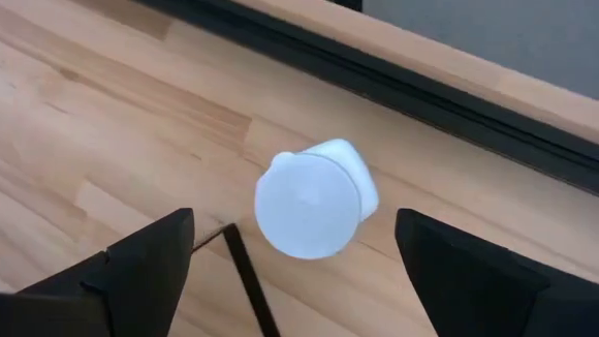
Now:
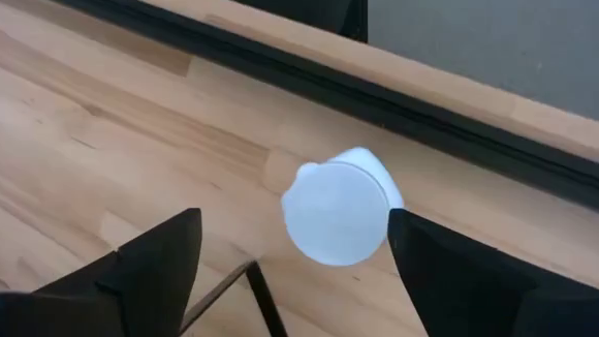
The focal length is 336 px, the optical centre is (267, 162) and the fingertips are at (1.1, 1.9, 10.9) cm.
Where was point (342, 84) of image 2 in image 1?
[331, 53]
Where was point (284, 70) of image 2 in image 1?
[270, 37]
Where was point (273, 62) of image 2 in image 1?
[259, 27]
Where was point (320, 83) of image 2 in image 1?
[309, 51]
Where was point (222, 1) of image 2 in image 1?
out of view
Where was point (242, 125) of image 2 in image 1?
[222, 93]
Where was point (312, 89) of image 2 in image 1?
[298, 57]
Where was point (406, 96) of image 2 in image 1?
[393, 65]
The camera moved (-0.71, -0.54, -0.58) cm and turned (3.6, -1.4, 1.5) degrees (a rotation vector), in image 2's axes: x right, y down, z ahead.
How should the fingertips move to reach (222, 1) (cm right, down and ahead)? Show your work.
Match in image 1: out of view, so can't triangulate
Estimated depth ≈ 21.9 cm
Right of the camera = (x − centre x) × depth ÷ focal length = (222 − 267) × 21.9 ÷ 336 = -2.9 cm
Down from the camera = (y − centre y) × depth ÷ focal length = (1 − 162) × 21.9 ÷ 336 = -10.5 cm
Offset = (right, down, depth) − fingertips = (-2.9, -10.5, 21.9) − (1.1, 1.9, 10.9) = (-4.0, -12.4, 11.0) cm
Between the fingers? no
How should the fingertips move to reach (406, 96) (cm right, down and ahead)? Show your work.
Match in image 1: (393, 65)
Lens distortion: small
Without the rotation = (393, 65) rotated by (-3.6, 1.4, -1.5) degrees = (398, 83)
Parallax in y = 83 − 96 = -13 px
Pixels from centre = 83 − 162 = -79 px
Depth = (focal length × move down − pixels from centre × move ahead) ÷ parallax = (336 × (-0.54) − (-79) × (-0.58)) ÷ (-13) = (-181.44 − 45.82) ÷ (-13) = -227.26 ÷ (-13) = 17.5 cm
Right of the camera = (x − centre x) × depth ÷ focal length = (406 − 267) × 17.5 ÷ 336 = 7.2 cm
Down from the camera = (y − centre y) × depth ÷ focal length = (96 − 162) × 17.5 ÷ 336 = -3.4 cm
Offset = (right, down, depth) − fingertips = (7.2, -3.4, 17.5) − (1.1, 1.9, 10.9) = (6.1, -5.3, 6.6) cm
Between the fingers? no
